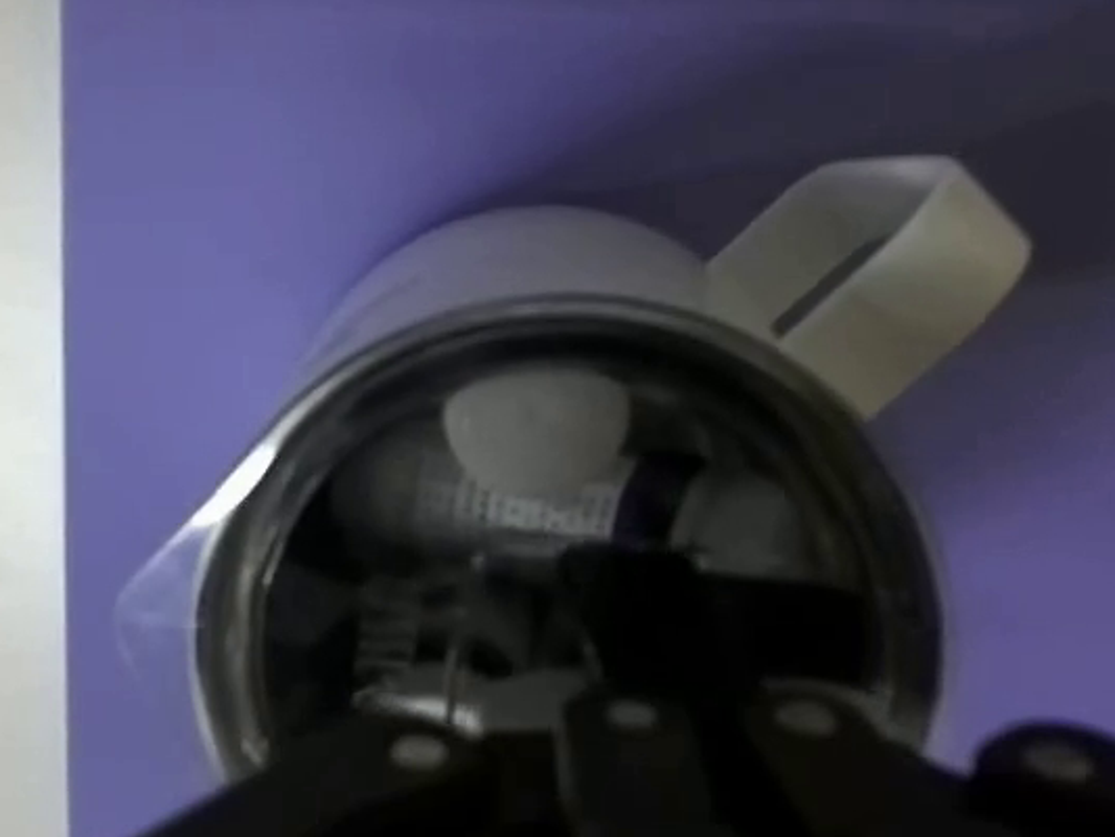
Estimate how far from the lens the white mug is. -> Around 6.9 inches
